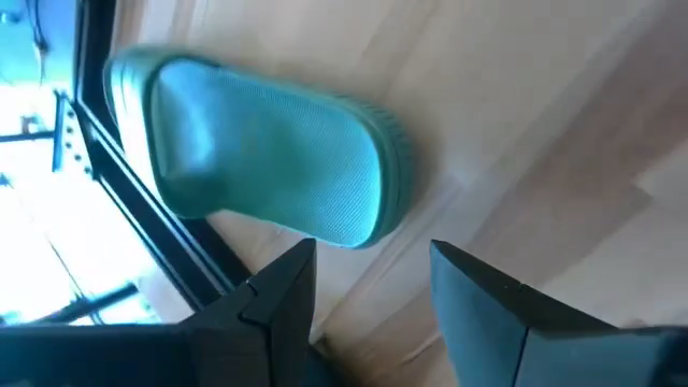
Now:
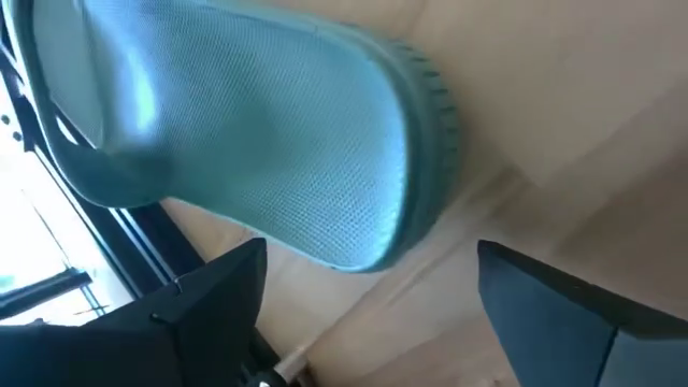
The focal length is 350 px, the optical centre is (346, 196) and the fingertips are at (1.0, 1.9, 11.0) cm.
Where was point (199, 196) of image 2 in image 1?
[247, 207]
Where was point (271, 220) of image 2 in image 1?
[296, 220]
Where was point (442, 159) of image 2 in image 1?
[404, 175]
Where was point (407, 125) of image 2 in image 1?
[381, 158]
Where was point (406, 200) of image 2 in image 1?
[382, 204]
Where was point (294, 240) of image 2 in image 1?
[315, 233]
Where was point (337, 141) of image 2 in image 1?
[338, 166]
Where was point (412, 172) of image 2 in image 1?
[384, 183]
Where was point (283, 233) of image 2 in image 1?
[305, 227]
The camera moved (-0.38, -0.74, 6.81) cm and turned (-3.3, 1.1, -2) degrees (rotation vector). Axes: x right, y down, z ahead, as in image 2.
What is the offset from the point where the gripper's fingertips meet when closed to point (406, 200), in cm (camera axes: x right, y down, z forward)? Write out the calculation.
In image 1: (382, 204)
Lens distortion: small
Corrected for the turn = (382, 204) rotated by (3.3, -1.1, 2) degrees = (375, 185)
Disparity in x = 375 - 406 = -31 px
Pixels from centre = 375 - 346 = 29 px
Depth = (focal length * move right - pixels from centre * move ahead) / disparity = (350 * (-0.38) - 29 * 6.81) / (-31) = (-133 - 197.49) / (-31) = -330.49 / (-31) = 10.7 cm
Right of the camera = (x - centre x) * depth / focal length = (406 - 346) * 10.7 / 350 = 1.8 cm
Down from the camera = (y - centre y) * depth / focal length = (200 - 196) * 10.7 / 350 = 0.1 cm
Offset = (right, down, depth) - fingertips = (1.8, 0.1, 10.7) - (1.0, 1.9, 11.0) = (0.8, -1.8, -0.3) cm
Would the fingertips close on that exact spot? maybe
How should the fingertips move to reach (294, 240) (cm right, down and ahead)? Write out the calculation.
In image 1: (315, 233)
Lens distortion: small
Corrected for the turn = (315, 233) rotated by (3.3, -1.1, 2) degrees = (307, 212)
Disparity in y = 212 - 240 = -28 px
Pixels from centre = 212 - 196 = 16 px
Depth = (focal length * move down - pixels from centre * move ahead) / disparity = (350 * (-0.74) - 16 * 6.81) / (-28) = (-259 - 108.96) / (-28) = -367.96 / (-28) = 13.1 cm
Right of the camera = (x - centre x) * depth / focal length = (294 - 346) * 13.1 / 350 = -1.9 cm
Down from the camera = (y - centre y) * depth / focal length = (240 - 196) * 13.1 / 350 = 1.6 cm
Offset = (right, down, depth) - fingertips = (-1.9, 1.6, 13.1) - (1.0, 1.9, 11.0) = (-2.9, -0.3, 2.1) cm
Would the fingertips close on that exact spot? no
